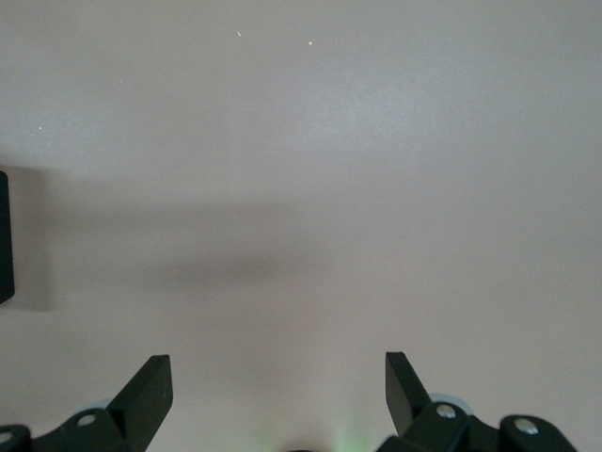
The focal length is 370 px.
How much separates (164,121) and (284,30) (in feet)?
0.768

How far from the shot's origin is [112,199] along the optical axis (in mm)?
606

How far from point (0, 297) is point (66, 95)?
1.173 ft

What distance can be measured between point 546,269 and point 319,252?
1.272 feet

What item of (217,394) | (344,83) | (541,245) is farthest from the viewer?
(217,394)

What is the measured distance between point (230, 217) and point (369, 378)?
382 millimetres

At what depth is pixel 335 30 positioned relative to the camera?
546mm

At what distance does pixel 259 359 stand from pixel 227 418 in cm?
14.1

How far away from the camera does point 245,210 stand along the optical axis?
1.984 feet

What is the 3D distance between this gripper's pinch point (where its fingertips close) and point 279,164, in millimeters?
455

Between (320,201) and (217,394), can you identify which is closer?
(320,201)

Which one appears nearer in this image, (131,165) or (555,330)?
(131,165)

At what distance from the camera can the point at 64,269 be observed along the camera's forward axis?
0.633m

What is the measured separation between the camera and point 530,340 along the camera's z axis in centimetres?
63.9

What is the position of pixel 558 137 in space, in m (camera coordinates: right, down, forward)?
(0.402, -0.143, 0.569)

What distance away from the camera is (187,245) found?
619mm

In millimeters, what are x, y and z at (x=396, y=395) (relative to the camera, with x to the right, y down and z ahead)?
(35, 63, 135)

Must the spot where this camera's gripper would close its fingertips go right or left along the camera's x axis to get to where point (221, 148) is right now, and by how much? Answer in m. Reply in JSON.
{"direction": "left", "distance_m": 0.121}

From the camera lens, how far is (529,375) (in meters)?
0.652

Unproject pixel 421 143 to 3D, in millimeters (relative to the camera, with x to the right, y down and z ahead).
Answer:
(188, -133, 576)

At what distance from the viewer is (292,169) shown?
589mm

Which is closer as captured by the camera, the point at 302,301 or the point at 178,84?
the point at 178,84

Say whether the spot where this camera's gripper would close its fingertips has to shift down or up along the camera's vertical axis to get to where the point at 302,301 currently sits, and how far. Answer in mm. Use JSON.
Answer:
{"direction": "down", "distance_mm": 69}

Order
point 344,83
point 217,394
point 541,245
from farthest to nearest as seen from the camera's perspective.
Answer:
point 217,394 → point 541,245 → point 344,83

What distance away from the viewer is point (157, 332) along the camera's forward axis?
65.2 centimetres

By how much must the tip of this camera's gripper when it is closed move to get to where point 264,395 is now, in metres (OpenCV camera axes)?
(-0.061, 0.253, 0.509)

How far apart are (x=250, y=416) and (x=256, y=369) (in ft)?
0.330
